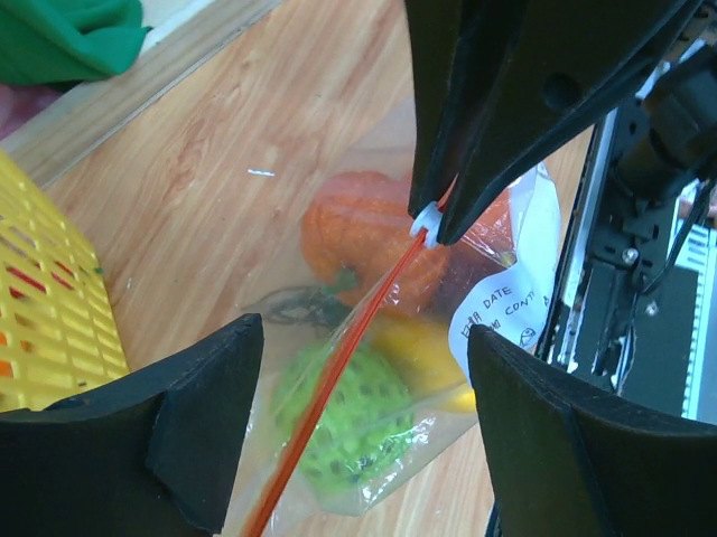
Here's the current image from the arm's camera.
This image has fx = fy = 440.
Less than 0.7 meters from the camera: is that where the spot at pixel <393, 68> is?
yes
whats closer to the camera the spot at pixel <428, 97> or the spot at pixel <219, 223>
the spot at pixel <428, 97>
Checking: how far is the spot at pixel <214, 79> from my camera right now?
0.459 meters
